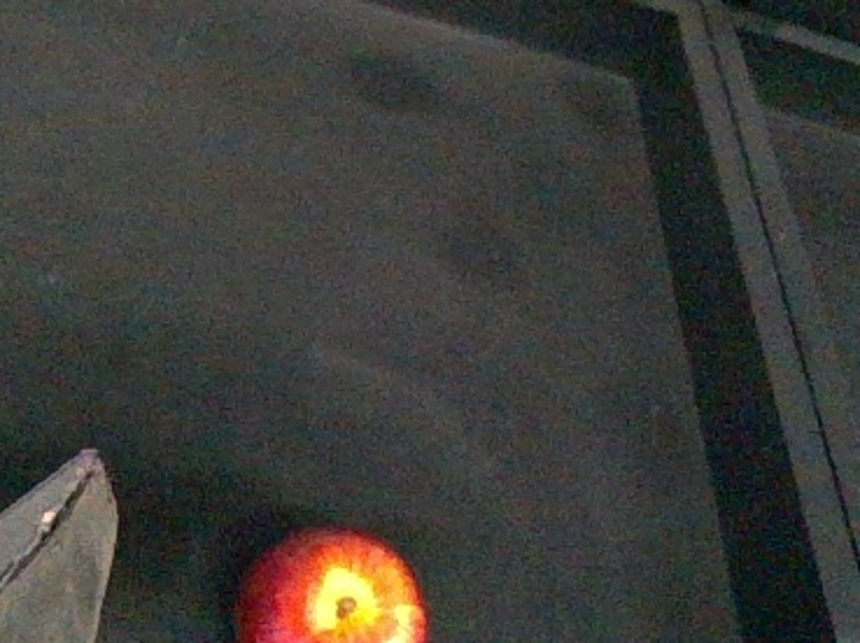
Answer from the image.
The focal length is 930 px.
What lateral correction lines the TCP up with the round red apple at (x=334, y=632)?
35 millimetres left.

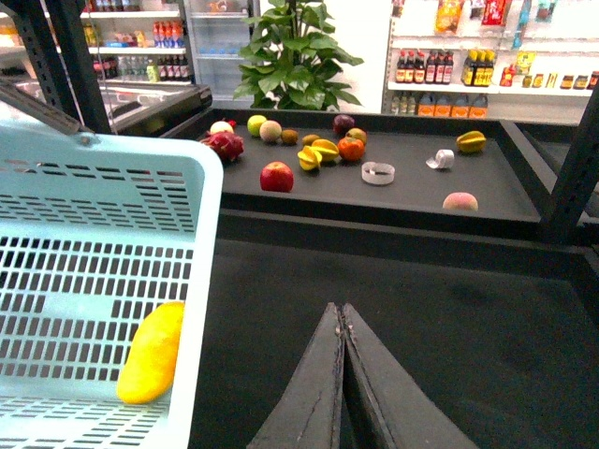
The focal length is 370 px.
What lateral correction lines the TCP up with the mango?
180 millimetres left.

